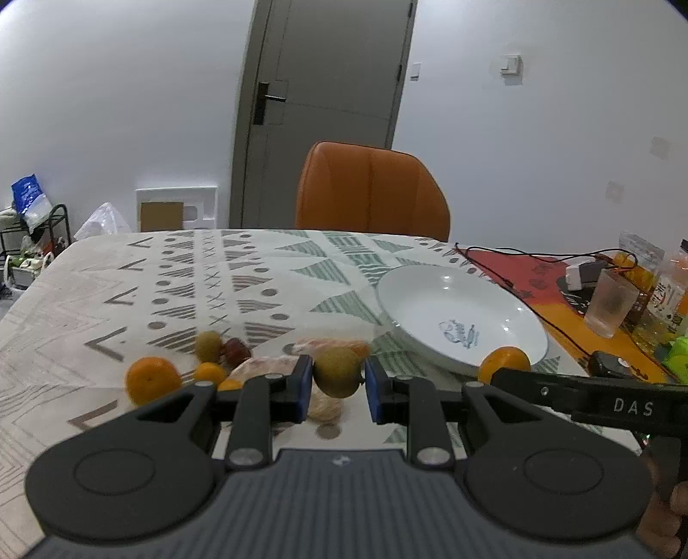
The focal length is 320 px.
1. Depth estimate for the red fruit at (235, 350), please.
24.7cm
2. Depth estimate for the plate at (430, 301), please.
38.8cm
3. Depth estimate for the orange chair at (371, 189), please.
86.1cm
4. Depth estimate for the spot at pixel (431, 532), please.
3.8cm
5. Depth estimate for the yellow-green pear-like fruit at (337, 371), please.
13.2cm
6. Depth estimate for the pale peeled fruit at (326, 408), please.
22.0cm
